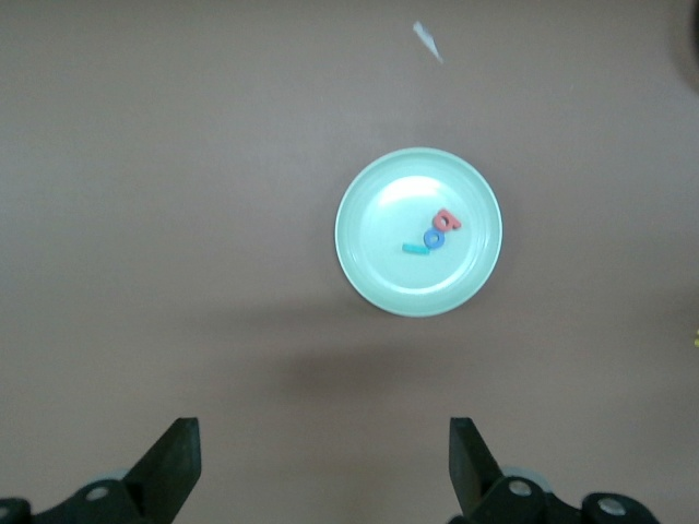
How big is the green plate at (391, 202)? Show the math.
Actual span ≈ 19.9 cm
Opposite edges: (418, 147), (418, 316)
Apparent span = 316 - 147 = 169 px
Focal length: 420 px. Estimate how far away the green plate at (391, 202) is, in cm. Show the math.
Distance = focal length · actual span / apparent span = 420 · 19.9 / 169 = 49.5 cm
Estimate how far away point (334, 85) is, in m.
0.502
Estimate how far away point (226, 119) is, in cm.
50.4
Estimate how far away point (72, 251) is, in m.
0.518
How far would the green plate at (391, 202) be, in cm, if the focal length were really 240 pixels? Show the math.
Distance = focal length · actual span / apparent span = 240 · 19.9 / 169 = 28.3 cm
